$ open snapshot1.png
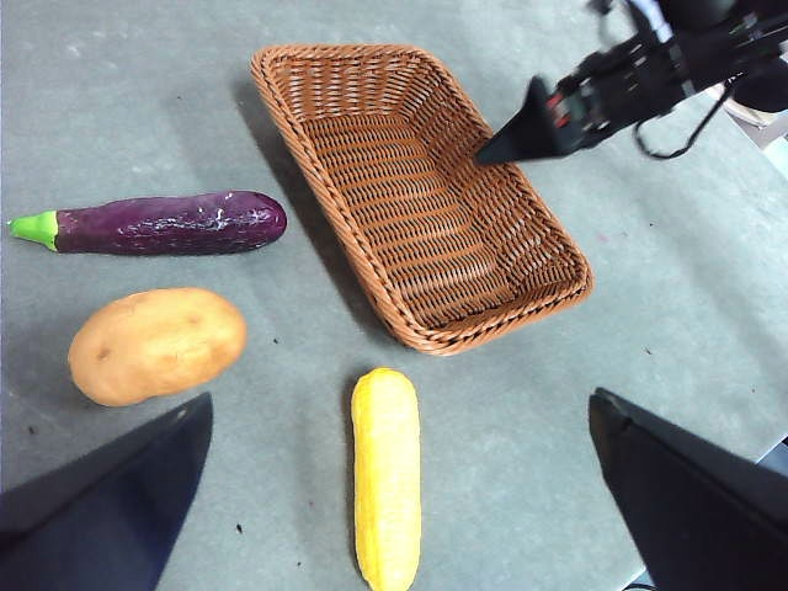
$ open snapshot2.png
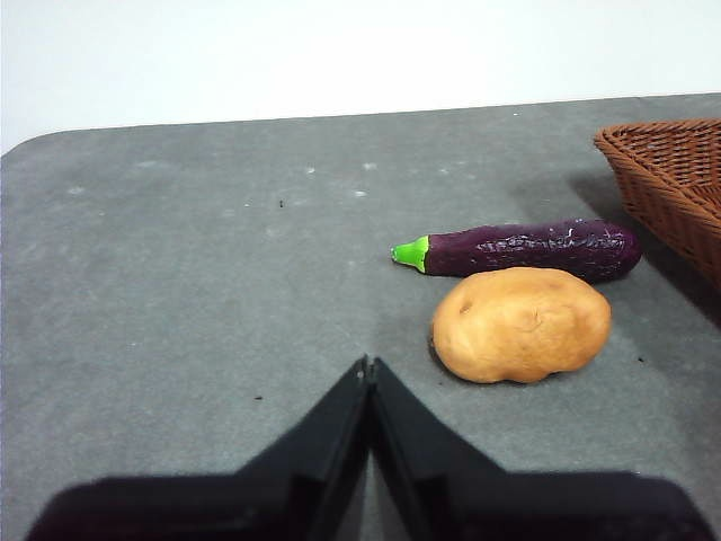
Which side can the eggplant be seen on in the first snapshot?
Left
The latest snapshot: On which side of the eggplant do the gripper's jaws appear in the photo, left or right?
Left
